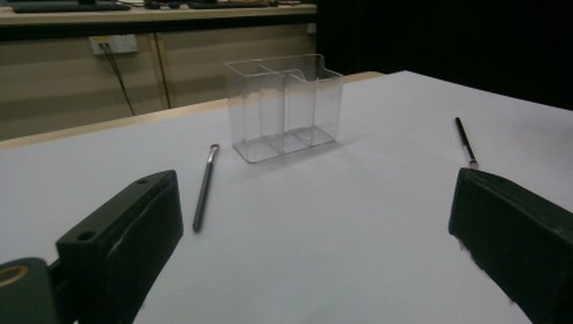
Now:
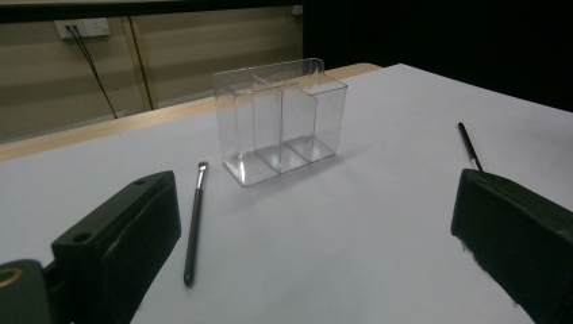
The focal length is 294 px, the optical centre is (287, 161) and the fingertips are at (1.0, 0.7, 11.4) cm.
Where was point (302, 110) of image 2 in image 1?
[303, 95]
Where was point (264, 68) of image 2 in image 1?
[270, 60]
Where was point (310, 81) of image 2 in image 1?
[311, 72]
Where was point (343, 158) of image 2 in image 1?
[343, 144]
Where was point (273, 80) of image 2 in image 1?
[277, 69]
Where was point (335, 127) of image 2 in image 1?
[334, 115]
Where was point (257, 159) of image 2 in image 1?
[262, 140]
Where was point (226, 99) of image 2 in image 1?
[235, 88]
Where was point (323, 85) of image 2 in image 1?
[323, 76]
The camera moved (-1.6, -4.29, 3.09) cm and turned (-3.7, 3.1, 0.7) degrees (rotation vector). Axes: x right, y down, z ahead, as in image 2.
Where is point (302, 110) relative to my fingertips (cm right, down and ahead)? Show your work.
Match in image 1: (303, 95)
Lens distortion: small
Corrected for the turn = (303, 95) rotated by (3.7, -3.1, -0.7) degrees = (286, 75)
Disparity in y = 75 - 110 = -35 px
Pixels from centre = 75 - 161 = -86 px
Depth = (focal length * move down - pixels from centre * move ahead) / disparity = (294 * (-4.29) - (-86) * 3.09) / (-35) = (-1261.26 - (-265.74)) / (-35) = -995.52 / (-35) = 28.4 cm
Right of the camera = (x - centre x) * depth / focal length = (302 - 287) * 28.4 / 294 = 1.4 cm
Down from the camera = (y - centre y) * depth / focal length = (110 - 161) * 28.4 / 294 = -4.9 cm
From the fingertips = (right, down, depth) - fingertips = (1.4, -4.9, 28.4) - (1.0, 0.7, 11.4) = (0.4, -5.6, 17.0) cm
If I closed now, would that point be between the fingertips? no
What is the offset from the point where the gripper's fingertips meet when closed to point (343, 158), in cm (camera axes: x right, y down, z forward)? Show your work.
Match in image 1: (343, 144)
Lens distortion: small
Corrected for the turn = (343, 144) rotated by (3.7, -3.1, -0.7) degrees = (327, 124)
Disparity in y = 124 - 158 = -34 px
Pixels from centre = 124 - 161 = -37 px
Depth = (focal length * move down - pixels from centre * move ahead) / disparity = (294 * (-4.29) - (-37) * 3.09) / (-34) = (-1261.26 - (-114.33)) / (-34) = -1146.93 / (-34) = 33.7 cm
Right of the camera = (x - centre x) * depth / focal length = (343 - 287) * 33.7 / 294 = 6.4 cm
Down from the camera = (y - centre y) * depth / focal length = (158 - 161) * 33.7 / 294 = -0.3 cm
From the fingertips = (right, down, depth) - fingertips = (6.4, -0.3, 33.7) - (1.0, 0.7, 11.4) = (5.4, -1.0, 22.3) cm
If I closed now, would that point be between the fingertips? no
